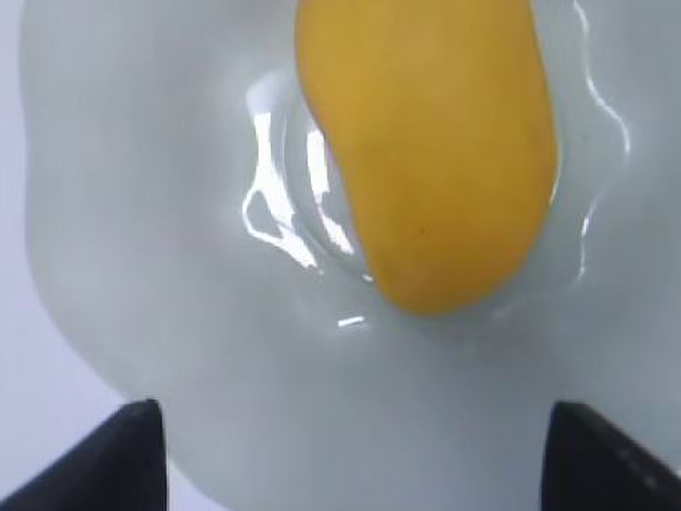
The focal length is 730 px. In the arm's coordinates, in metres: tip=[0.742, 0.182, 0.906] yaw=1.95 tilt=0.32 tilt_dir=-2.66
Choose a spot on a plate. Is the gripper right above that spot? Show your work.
Plate: at (198, 263)
Going straight down, the gripper lands at: (358, 350)
Error right in the image: about -0.050 m
Error up in the image: about 0.029 m
Image right, in the arm's axes = (cos(yaw), sin(yaw)) = (cos(1.95), sin(1.95)) = (-0.370, 0.929)
Image up, in the arm's axes = (-sin(yaw), cos(yaw)) = (-0.929, -0.370)
Move = error right * image right + error up * image up = -0.050 * (-0.370, 0.929) + 0.029 * (-0.929, -0.370) = (-0.008, -0.057) m
Target = tip + move = (0.742, 0.182) + (-0.008, -0.057) = (0.734, 0.125) m
Distance to move = sqrt((-0.008)^2 + (-0.057)^2) = 0.058 m
Lined up (within 0.02 m)? 0.058 >= 0.02, so no
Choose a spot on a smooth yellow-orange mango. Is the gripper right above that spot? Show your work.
Smooth yellow-orange mango: at (423, 80)
Going straight down, the gripper lands at: (358, 350)
Error right in the image: about 0.016 m
Error up in the image: about 0.078 m
Image right, in the arm's axes = (cos(yaw), sin(yaw)) = (cos(1.95), sin(1.95)) = (-0.370, 0.929)
Image up, in the arm's axes = (-sin(yaw), cos(yaw)) = (-0.929, -0.370)
Move = error right * image right + error up * image up = 0.016 * (-0.370, 0.929) + 0.078 * (-0.929, -0.370) = (-0.078, -0.014) m
Target = tip + move = (0.742, 0.182) + (-0.078, -0.014) = (0.664, 0.168) m
Distance to move = sqrt((-0.078)^2 + (-0.014)^2) = 0.079 m
Lined up (within 0.02 m)? 0.079 >= 0.02, so no
